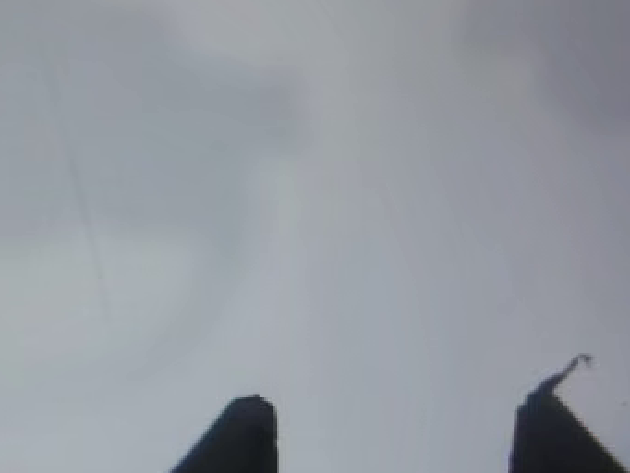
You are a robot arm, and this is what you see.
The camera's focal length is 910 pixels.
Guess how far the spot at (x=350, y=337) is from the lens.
approximately 26.9 cm
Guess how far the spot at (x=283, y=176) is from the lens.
approximately 26.3 cm
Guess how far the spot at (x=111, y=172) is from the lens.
approximately 26.1 cm
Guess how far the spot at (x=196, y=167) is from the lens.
approximately 26.2 cm
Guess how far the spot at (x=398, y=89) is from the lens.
approximately 26.1 cm
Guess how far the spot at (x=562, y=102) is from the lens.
approximately 26.2 cm
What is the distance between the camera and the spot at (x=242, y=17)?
approximately 25.7 cm
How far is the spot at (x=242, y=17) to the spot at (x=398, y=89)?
approximately 4.8 cm
